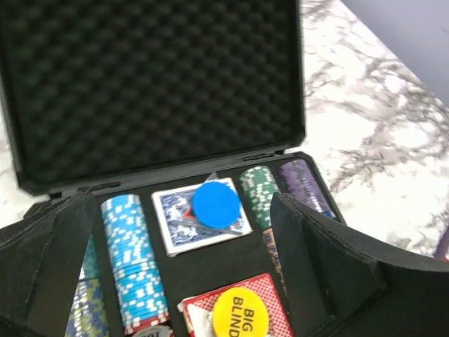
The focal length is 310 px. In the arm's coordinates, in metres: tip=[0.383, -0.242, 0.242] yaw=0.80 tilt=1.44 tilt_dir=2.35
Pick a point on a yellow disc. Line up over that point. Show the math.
Yellow disc: at (239, 312)
Where the gripper would land: (151, 273)
Error right in the image: about 0.077 m
Error up in the image: about -0.030 m
Image right, in the arm's axes = (cos(yaw), sin(yaw)) = (cos(0.80), sin(0.80)) = (0.697, 0.717)
Image up, in the arm's axes = (-sin(yaw), cos(yaw)) = (-0.717, 0.697)
Move = error right * image right + error up * image up = 0.077 * (0.697, 0.717) + (-0.030) * (-0.717, 0.697) = (0.075, 0.034) m
Target = tip + move = (0.383, -0.242) + (0.075, 0.034) = (0.458, -0.208) m
Distance to move = sqrt(0.075^2 + 0.034^2) = 0.082 m
Lined up before the move (within 0.02 m)? 0.082 >= 0.02, so no
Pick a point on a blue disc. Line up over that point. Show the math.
Blue disc: at (214, 202)
Where the gripper would land: (151, 273)
Error right in the image: about 0.057 m
Error up in the image: about 0.069 m
Image right, in the arm's axes = (cos(yaw), sin(yaw)) = (cos(0.80), sin(0.80)) = (0.697, 0.717)
Image up, in the arm's axes = (-sin(yaw), cos(yaw)) = (-0.717, 0.697)
Move = error right * image right + error up * image up = 0.057 * (0.697, 0.717) + 0.069 * (-0.717, 0.697) = (-0.010, 0.089) m
Target = tip + move = (0.383, -0.242) + (-0.010, 0.089) = (0.373, -0.153) m
Distance to move = sqrt((-0.010)^2 + 0.089^2) = 0.090 m
Lined up before the move (within 0.02 m)? 0.090 >= 0.02, so no
